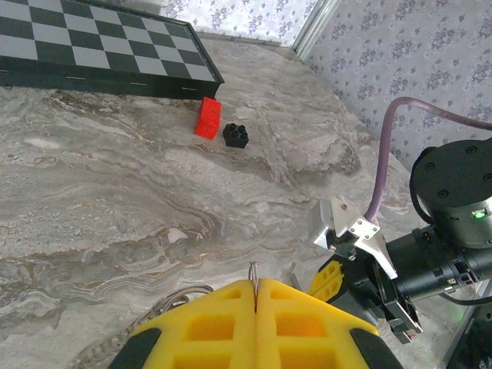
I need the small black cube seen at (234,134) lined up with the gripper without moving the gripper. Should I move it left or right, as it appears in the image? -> right
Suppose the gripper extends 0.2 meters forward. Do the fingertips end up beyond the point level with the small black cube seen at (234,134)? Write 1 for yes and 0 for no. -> 0
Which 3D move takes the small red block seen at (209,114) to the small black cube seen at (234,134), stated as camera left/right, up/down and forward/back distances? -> right: 0.037 meters; down: 0.026 meters; forward: 0.012 meters
